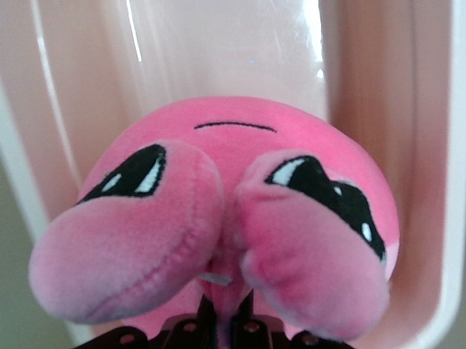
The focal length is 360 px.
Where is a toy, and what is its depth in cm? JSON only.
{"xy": [223, 199], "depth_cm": 12.2}
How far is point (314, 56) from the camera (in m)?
0.297
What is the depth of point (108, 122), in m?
0.284
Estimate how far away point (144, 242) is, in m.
0.103
